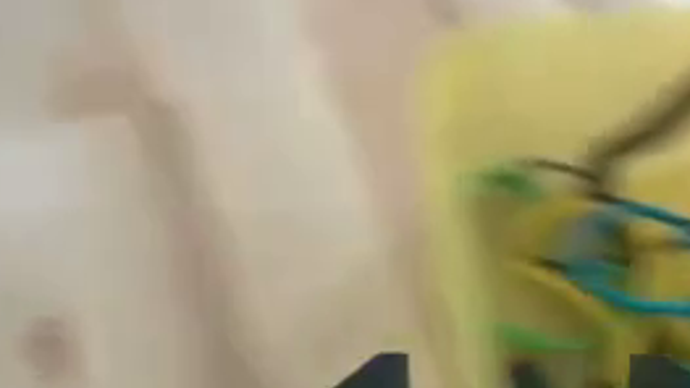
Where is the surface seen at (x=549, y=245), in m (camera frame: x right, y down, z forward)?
(0.058, 0.014, 0.235)

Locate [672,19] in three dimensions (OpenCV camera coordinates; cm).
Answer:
(8.1, -4.3, 20.4)

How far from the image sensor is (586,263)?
227 mm

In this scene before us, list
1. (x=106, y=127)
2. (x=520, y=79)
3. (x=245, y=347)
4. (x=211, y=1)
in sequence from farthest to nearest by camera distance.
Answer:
(x=211, y=1)
(x=106, y=127)
(x=245, y=347)
(x=520, y=79)

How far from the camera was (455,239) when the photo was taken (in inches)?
9.54

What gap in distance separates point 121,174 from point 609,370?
0.15 meters

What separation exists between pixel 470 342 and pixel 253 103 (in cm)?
9.9

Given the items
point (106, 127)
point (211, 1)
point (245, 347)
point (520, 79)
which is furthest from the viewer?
point (211, 1)

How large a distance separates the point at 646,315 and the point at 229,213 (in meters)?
0.12

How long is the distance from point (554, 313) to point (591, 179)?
0.137 feet

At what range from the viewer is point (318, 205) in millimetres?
251

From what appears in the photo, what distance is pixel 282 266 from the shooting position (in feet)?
0.79

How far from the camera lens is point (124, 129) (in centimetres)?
26.2

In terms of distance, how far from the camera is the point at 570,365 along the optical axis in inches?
8.71

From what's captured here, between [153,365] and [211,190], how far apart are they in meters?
0.05

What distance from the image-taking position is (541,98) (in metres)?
0.22

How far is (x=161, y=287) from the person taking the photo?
0.780ft

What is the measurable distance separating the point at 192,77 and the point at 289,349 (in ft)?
0.31

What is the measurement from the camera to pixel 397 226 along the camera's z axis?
0.25m

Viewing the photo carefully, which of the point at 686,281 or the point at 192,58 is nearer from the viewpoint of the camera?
the point at 686,281

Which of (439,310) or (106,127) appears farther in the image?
(106,127)

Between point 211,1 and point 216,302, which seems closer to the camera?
point 216,302

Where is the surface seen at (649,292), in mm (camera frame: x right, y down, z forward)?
(81, 26, 217)
